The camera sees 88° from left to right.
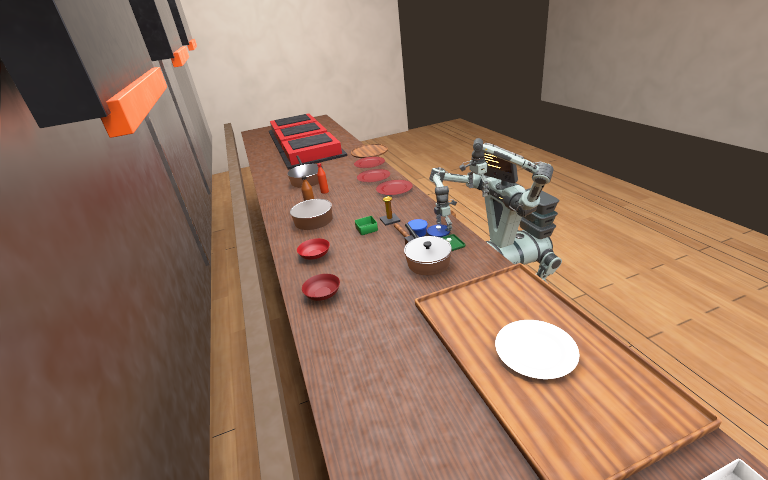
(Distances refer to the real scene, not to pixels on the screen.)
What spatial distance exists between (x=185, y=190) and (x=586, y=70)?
23.124 feet

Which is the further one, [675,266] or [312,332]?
[675,266]

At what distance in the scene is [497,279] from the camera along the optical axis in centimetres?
180.1

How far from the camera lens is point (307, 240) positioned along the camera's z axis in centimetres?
222.7

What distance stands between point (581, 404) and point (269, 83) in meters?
6.143

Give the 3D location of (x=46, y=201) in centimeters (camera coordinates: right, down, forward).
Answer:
(-62.5, -7.1, 73.8)

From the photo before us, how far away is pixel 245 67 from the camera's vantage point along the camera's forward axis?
5889mm

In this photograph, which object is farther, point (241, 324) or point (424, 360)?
point (241, 324)

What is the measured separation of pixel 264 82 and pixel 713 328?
6057 millimetres

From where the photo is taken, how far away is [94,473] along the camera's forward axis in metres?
0.643

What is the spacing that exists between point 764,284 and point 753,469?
2600 millimetres

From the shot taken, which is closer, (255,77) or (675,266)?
(675,266)

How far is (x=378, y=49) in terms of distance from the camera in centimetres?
644.1

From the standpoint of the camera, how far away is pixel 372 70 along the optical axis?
6556 mm

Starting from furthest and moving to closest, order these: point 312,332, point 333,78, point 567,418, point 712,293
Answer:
point 333,78 → point 712,293 → point 312,332 → point 567,418

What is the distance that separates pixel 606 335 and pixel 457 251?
798mm

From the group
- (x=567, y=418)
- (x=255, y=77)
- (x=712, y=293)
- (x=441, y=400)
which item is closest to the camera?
(x=567, y=418)

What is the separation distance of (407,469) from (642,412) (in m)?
0.718

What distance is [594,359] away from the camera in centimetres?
136.7

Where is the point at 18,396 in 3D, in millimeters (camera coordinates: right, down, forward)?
(-487, 209, 531)

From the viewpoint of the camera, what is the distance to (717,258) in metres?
3.195

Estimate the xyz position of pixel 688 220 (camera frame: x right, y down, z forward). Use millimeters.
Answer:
(2838, -182, 3710)

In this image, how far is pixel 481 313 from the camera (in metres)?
1.624
